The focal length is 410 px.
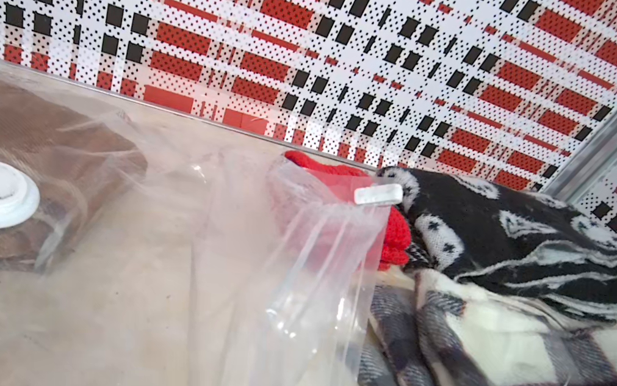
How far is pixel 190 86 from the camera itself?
1.840ft

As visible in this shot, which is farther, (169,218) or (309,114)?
(309,114)

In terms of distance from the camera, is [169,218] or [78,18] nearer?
[169,218]

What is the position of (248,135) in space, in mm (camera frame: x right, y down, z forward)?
(-91, -77, 601)

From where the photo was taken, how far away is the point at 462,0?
623 mm

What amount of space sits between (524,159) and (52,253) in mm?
774

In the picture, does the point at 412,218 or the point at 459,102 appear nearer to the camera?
the point at 412,218

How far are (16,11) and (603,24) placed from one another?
775 millimetres

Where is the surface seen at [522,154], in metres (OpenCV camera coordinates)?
(0.345, -0.054, 0.803)

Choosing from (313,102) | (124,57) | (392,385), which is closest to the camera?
(392,385)

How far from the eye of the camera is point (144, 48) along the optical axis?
51.3 cm

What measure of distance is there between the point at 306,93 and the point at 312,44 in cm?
6.3

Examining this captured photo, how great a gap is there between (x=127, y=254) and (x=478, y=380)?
0.25 meters

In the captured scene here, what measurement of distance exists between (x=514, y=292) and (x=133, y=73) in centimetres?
50.9

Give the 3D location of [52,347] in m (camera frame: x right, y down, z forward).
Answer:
(-0.147, 0.083, 0.204)

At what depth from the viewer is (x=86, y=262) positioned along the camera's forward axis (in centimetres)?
26.2

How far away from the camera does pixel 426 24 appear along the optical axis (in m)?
0.63

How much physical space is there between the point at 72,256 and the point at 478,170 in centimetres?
69.5

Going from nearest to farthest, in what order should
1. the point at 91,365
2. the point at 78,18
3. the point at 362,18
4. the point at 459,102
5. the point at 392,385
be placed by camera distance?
the point at 91,365, the point at 392,385, the point at 78,18, the point at 362,18, the point at 459,102

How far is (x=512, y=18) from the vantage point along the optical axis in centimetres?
65.9

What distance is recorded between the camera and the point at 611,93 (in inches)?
30.83

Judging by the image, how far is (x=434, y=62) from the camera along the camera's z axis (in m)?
0.66

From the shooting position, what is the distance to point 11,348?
0.19 m
